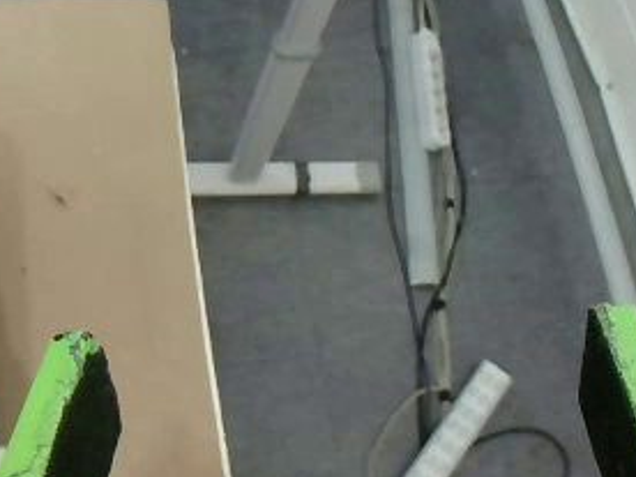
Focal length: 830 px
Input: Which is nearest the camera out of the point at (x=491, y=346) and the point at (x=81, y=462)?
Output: point at (x=81, y=462)
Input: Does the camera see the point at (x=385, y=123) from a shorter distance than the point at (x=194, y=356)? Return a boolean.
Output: false
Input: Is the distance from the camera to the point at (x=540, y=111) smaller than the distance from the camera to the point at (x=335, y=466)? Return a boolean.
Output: false
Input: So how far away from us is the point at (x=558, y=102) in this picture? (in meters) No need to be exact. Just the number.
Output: 1.7
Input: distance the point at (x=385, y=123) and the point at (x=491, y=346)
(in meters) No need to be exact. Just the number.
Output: 0.5
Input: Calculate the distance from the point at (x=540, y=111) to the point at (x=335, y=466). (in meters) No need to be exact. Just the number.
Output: 0.9
